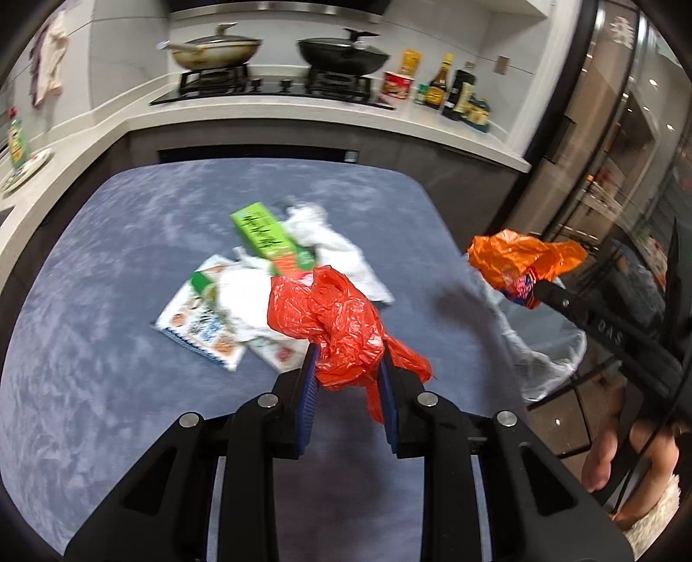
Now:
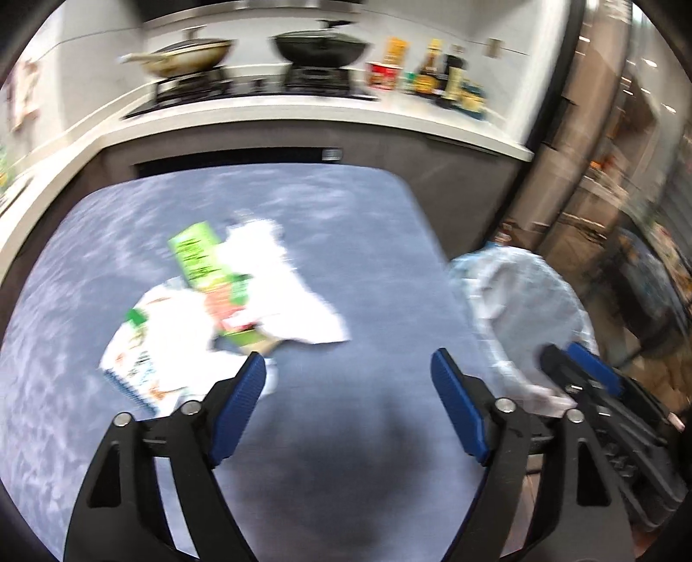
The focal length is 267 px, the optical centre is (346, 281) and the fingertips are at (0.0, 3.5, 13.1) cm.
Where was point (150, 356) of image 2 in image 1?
[213, 315]
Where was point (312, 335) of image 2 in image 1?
[370, 295]
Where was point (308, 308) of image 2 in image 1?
[366, 274]
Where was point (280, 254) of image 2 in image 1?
[334, 233]
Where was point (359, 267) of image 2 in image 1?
[394, 251]
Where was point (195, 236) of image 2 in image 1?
[255, 213]
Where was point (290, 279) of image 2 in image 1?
[350, 252]
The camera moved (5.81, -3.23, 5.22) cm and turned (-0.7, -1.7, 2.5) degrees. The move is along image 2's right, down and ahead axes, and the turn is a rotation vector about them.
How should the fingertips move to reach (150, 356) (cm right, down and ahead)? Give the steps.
In image 1: (213, 315)
Lens distortion: too large to triangulate
Depth ≈ 16.7 cm
Right of the camera ≈ -16.0 cm
Down from the camera ≈ 6.1 cm
From the fingertips = (right, down, depth) − fingertips = (-16.0, 6.1, 16.7) − (0.0, 3.5, 13.1) = (-16.0, 2.6, 3.6) cm
Between the fingers? no
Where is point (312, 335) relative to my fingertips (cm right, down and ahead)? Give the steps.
In image 1: (370, 295)
Lens distortion: small
Corrected for the turn = (370, 295) rotated by (0.7, 1.7, -2.5) degrees = (379, 291)
Shift in x = 379 − 312 = 67 px
Pixels from centre = 379 − 346 = 33 px
Depth = (focal length × move right − pixels from centre × move ahead) / shift = (267 × 5.81 − 33 × 5.22) / 67 = (1551.27 − 172.26) / 67 = 1379.01 / 67 = 20.6 cm
Right of the camera ≈ -2.7 cm
Down from the camera ≈ 4.3 cm
From the fingertips = (right, down, depth) − fingertips = (-2.7, 4.3, 20.6) − (0.0, 3.5, 13.1) = (-2.7, 0.8, 7.5) cm
Between the fingers? no
